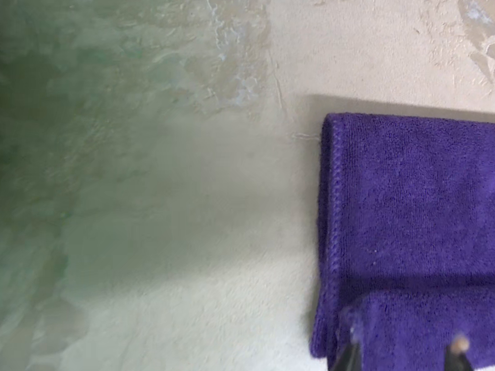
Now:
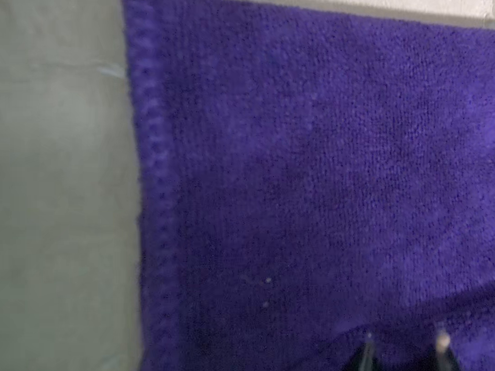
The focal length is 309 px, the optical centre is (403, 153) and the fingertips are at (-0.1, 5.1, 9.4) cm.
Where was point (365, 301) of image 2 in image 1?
[420, 269]
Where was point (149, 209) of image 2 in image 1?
[330, 211]
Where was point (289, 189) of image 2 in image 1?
[385, 205]
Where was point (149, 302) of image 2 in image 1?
[329, 255]
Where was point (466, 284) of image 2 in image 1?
[477, 272]
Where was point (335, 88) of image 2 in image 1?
[411, 155]
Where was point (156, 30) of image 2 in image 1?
[343, 132]
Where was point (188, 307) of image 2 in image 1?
[344, 260]
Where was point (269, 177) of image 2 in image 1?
[377, 198]
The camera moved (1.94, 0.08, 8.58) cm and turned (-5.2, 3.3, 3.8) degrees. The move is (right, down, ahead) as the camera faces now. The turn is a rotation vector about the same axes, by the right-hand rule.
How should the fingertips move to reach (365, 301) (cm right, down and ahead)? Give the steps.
In image 1: (420, 269)
Lens distortion: small
Without the rotation = (420, 269) rotated by (5.2, -3.3, -3.8) degrees = (408, 237)
Parallax in y = 237 - 301 = -64 px
Pixels from centre = 237 - 153 = 84 px
Depth = (focal length * move down - pixels from centre * move ahead) / parallax = (309 * 0.08 - 84 * 8.58) / (-64) = (24.72 - 720.72) / (-64) = -696 / (-64) = 10.9 cm
Right of the camera: about -1.3 cm
Down from the camera: about 4.9 cm
From the fingertips = (right, down, depth) - fingertips = (-1.3, 4.9, 10.9) - (-0.1, 5.1, 9.4) = (-1.2, -0.2, 1.5) cm
Between the fingers? maybe
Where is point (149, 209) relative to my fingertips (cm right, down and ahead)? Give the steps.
In image 1: (330, 211)
Lens distortion: small
Without the rotation = (330, 211) rotated by (5.2, -3.3, -3.8) degrees = (315, 188)
Parallax in x = 315 - 149 = 166 px
Pixels from centre = 315 - 403 = -88 px
Depth = (focal length * move right - pixels from centre * move ahead) / parallax = (309 * 1.94 - (-88) * 8.58) / 166 = (599.46 - (-755.04)) / 166 = 1354.5 / 166 = 8.2 cm
Right of the camera = (x - centre x) * depth / focal length = (149 - 403) * 8.2 / 309 = -6.7 cm
Down from the camera = (y - centre y) * depth / focal length = (209 - 153) * 8.2 / 309 = 1.5 cm
From the fingertips = (right, down, depth) - fingertips = (-6.7, 1.5, 8.2) - (-0.1, 5.1, 9.4) = (-6.6, -3.6, -1.2) cm
Between the fingers? no
